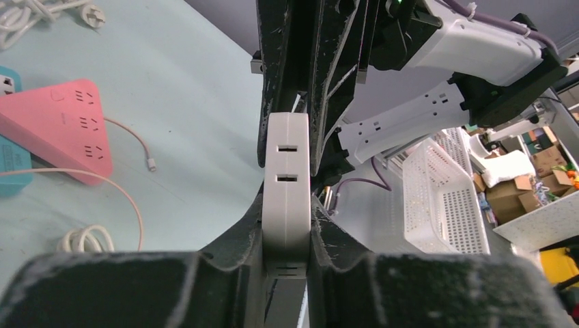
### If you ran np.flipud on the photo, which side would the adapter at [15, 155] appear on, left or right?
Left.

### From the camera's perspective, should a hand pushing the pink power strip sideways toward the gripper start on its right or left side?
Left.

